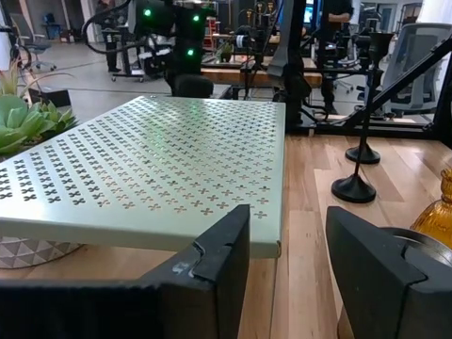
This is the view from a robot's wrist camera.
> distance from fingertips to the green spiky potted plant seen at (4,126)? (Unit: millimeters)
314 mm
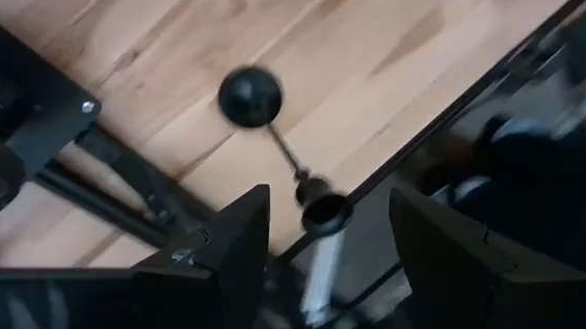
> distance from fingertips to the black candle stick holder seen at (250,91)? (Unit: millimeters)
260 mm
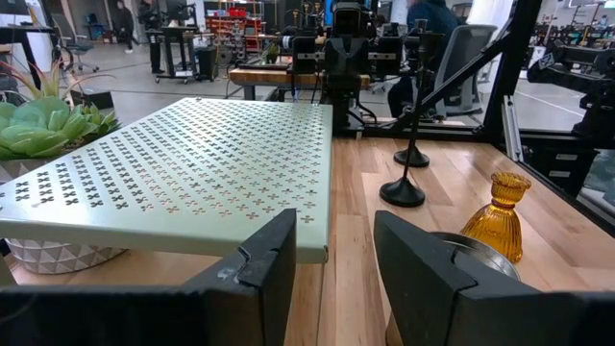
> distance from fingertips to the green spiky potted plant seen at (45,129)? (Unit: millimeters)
314 mm
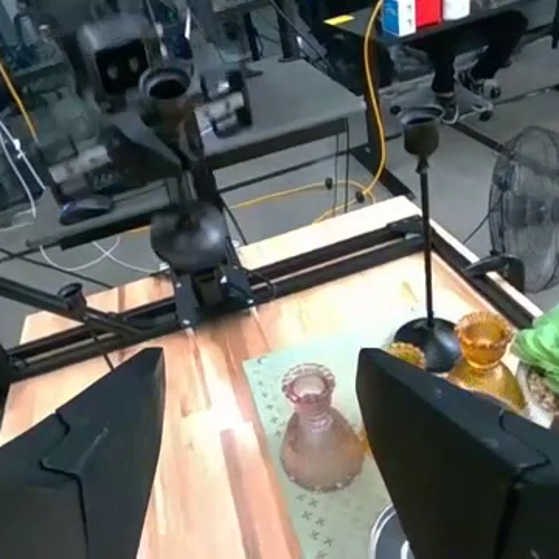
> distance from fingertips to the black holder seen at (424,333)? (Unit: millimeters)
410 mm
